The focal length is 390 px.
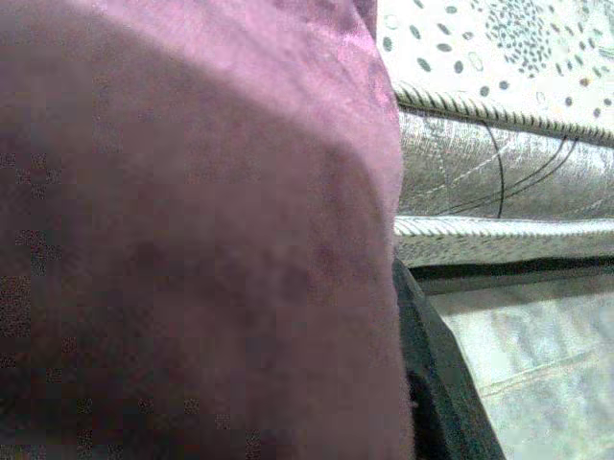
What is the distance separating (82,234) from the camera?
0.179 feet

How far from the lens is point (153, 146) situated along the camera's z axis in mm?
61

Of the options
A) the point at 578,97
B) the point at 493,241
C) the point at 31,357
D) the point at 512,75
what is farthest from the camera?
the point at 493,241

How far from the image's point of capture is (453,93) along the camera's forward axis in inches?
6.47

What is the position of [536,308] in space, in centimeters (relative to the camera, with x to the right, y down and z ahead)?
(47.8, 16.7, 80.4)

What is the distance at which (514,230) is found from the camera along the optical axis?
0.823 ft

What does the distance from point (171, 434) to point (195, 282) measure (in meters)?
0.020

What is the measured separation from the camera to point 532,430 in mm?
694

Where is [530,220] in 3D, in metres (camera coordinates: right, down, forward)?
(0.144, -0.004, 0.249)

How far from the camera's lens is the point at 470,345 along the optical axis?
27.02 inches

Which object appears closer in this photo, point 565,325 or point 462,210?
point 462,210

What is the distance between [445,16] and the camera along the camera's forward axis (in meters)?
0.183

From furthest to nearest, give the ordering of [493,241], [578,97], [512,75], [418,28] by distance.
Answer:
1. [493,241]
2. [578,97]
3. [512,75]
4. [418,28]

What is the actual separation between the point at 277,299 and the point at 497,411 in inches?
30.12

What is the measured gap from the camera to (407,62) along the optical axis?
159 mm

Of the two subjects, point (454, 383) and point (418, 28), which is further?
point (418, 28)

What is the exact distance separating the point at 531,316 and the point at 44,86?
90.6cm

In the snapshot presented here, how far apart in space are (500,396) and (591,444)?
0.244 m

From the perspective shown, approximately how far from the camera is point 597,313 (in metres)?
0.892

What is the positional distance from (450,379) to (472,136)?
135 millimetres

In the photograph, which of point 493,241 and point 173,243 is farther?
point 493,241

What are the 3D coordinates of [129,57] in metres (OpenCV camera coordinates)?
(-0.029, -0.028, 0.064)

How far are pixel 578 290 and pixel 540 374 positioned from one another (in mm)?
262
